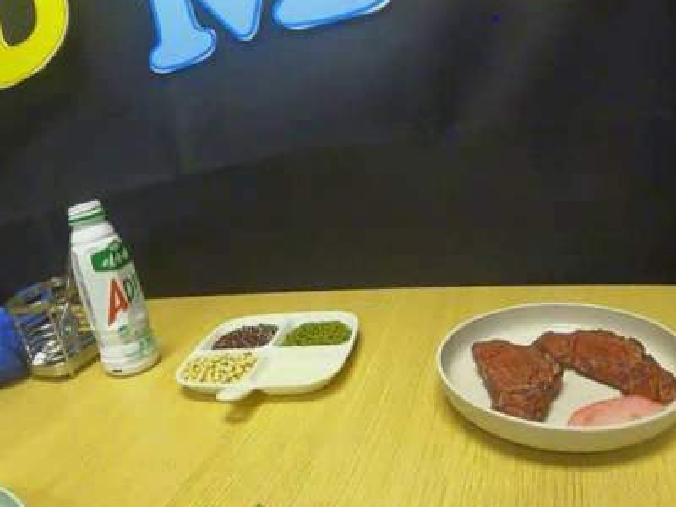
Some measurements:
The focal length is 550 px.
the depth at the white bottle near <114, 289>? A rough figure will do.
About 52 centimeters.
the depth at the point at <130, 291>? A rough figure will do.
About 53 centimeters.
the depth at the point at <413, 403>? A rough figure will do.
About 42 centimeters.
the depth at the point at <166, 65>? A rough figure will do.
About 70 centimeters.
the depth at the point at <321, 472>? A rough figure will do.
About 34 centimeters.
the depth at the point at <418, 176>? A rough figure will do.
About 65 centimeters.
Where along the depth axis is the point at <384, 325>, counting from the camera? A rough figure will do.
About 59 centimeters.
